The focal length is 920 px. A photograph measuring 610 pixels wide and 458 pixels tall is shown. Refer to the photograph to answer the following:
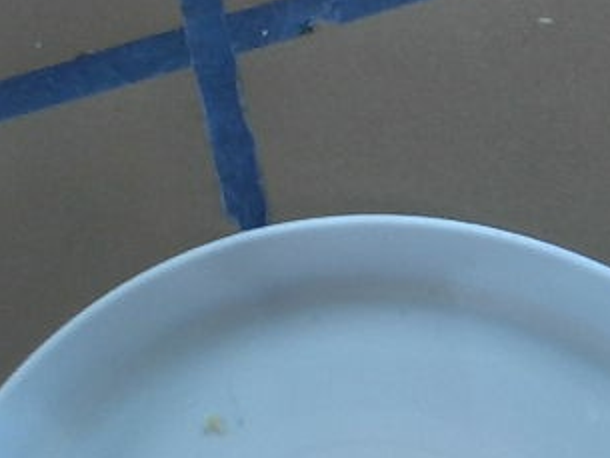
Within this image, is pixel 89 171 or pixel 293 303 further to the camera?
pixel 89 171

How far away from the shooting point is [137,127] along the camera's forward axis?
205 mm

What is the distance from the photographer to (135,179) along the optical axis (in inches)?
8.01

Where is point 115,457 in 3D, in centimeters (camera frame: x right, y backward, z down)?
(-3.9, -19.2, 4.6)

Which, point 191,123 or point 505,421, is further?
point 191,123

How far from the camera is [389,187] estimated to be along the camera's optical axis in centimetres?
19.4

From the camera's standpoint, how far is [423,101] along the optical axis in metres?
0.194

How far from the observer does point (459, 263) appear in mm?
174

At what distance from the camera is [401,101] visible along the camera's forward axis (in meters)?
0.195

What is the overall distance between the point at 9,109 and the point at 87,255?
4.0cm

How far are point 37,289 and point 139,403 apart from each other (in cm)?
3.6

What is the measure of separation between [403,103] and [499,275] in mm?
44

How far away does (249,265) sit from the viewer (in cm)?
18.1

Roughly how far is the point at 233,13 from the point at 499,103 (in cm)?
6.2

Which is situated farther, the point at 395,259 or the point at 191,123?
the point at 191,123

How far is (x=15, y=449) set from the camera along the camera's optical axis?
0.187 meters

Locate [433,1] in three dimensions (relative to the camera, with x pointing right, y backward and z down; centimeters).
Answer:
(2.8, -19.7, -4.9)

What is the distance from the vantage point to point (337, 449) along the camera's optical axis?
0.610 feet

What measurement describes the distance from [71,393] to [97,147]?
2.14 inches

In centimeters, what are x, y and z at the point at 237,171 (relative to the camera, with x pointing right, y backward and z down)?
(-1.5, -20.0, -1.3)

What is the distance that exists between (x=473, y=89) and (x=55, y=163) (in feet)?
0.308
